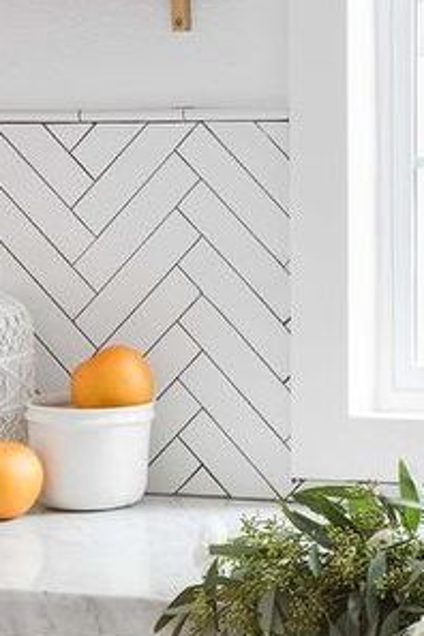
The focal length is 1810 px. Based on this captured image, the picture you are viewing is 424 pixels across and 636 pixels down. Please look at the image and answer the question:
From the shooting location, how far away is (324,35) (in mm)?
2169

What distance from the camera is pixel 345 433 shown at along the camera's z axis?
220 cm

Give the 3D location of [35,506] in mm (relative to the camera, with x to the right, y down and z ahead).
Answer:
(-213, 228, 2215)

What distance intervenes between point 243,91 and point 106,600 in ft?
2.44

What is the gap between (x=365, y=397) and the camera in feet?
7.37

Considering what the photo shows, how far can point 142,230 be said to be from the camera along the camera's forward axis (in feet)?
7.54

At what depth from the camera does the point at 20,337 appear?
7.36 feet

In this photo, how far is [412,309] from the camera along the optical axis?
7.42 feet

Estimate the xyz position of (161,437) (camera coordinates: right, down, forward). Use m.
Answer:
(-0.06, 0.15, 2.32)

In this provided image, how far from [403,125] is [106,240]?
1.34ft

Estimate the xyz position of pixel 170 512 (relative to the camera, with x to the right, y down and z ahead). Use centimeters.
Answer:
(-5, 23, 219)

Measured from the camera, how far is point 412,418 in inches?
85.9

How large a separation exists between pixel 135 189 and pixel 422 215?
365mm

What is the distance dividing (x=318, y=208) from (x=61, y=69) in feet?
1.29

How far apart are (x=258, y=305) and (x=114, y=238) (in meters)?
0.21

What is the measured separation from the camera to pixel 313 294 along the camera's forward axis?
2202 millimetres

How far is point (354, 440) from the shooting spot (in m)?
2.20

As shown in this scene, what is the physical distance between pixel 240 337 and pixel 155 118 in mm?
295
